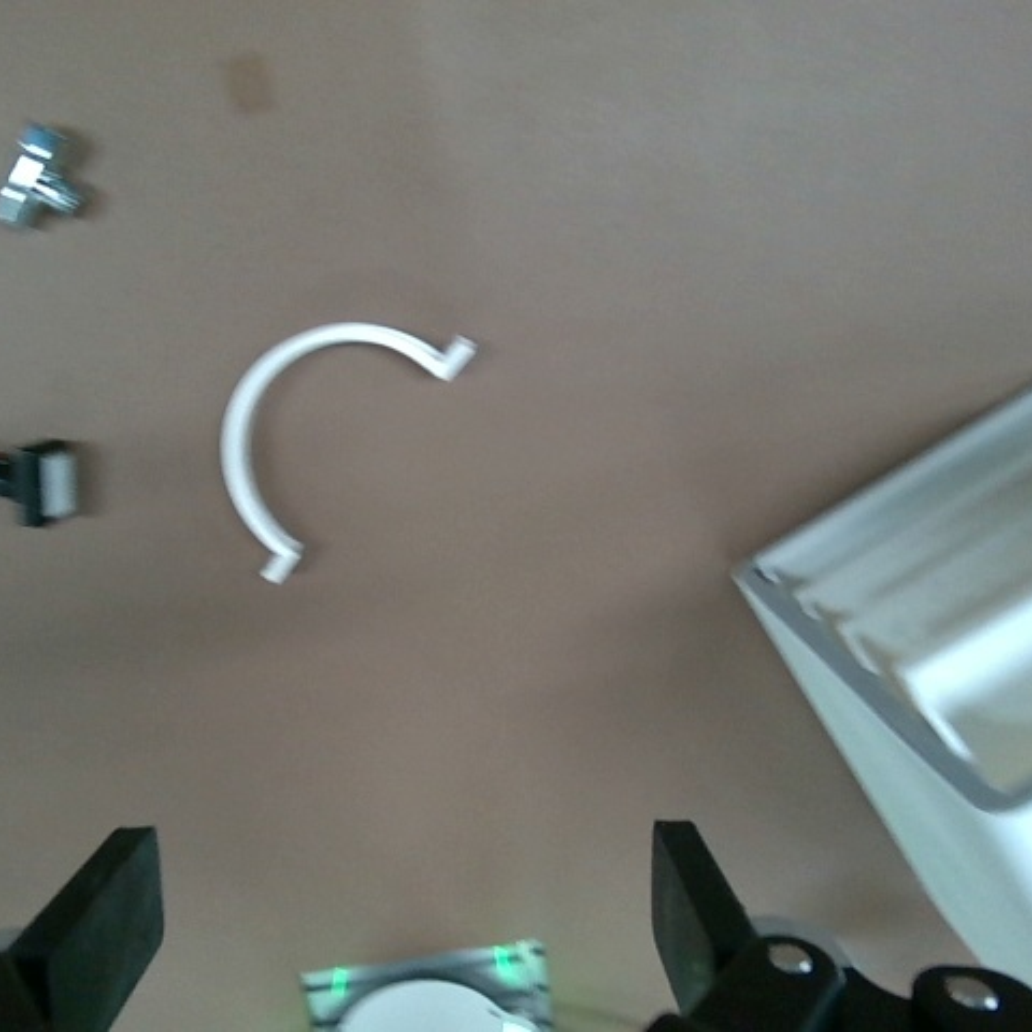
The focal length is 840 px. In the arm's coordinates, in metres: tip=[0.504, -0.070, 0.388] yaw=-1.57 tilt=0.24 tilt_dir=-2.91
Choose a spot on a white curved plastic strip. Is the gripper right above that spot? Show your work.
White curved plastic strip: at (443, 364)
Where the gripper would land: (410, 426)
Offset right in the picture ≈ 0.022 m
Offset up in the picture ≈ 0.041 m
Picture right, in the arm's axes = (cos(yaw), sin(yaw)) = (cos(-1.57), sin(-1.57)) = (0.001, -1.000)
Picture up, in the arm's axes = (-sin(yaw), cos(yaw)) = (1.000, 0.001)
Move = offset right × picture right + offset up × picture up = 0.022 × (0.001, -1.000) + 0.041 × (1.000, 0.001) = (0.041, -0.022) m
Target = tip + move = (0.504, -0.070) + (0.041, -0.022) = (0.545, -0.092) m
Distance to move = √(0.041² + (-0.022)²) = 0.047 m
Lined up (within 0.02 m)? 0.047 ≥ 0.02, so no
